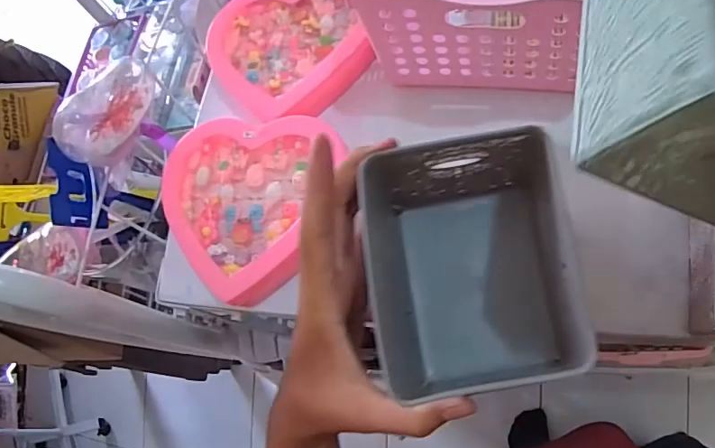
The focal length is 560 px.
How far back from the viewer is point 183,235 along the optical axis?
0.404 metres

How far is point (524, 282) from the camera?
0.346m

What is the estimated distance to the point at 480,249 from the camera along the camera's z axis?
0.359 m

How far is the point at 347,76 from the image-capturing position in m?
0.429

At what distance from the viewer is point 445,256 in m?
0.363

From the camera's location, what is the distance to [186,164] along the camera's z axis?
16.91 inches

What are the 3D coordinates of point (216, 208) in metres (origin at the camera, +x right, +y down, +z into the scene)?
(-0.109, -0.013, 0.418)

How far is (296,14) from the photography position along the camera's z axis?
1.502 feet

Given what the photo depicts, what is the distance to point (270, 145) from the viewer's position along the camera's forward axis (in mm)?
417

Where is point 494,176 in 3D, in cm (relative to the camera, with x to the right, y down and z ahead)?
(9.0, -3.1, 35.8)

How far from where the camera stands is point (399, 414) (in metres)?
0.269
